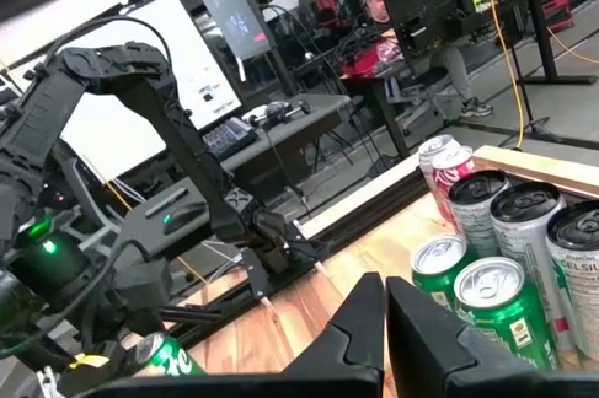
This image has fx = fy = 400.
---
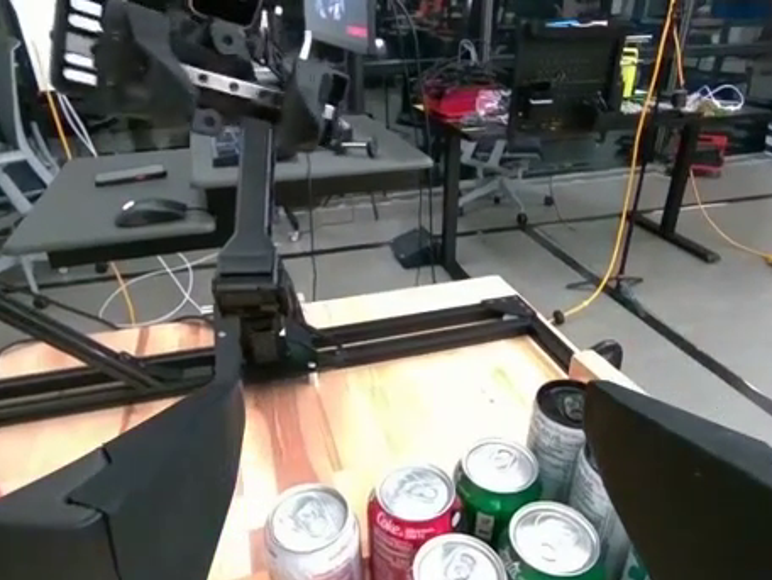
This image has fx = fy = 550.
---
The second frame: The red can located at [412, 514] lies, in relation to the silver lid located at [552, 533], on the left side of it in the image.
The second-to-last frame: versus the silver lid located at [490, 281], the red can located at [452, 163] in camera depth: farther
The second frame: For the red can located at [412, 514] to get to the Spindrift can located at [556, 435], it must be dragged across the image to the right.
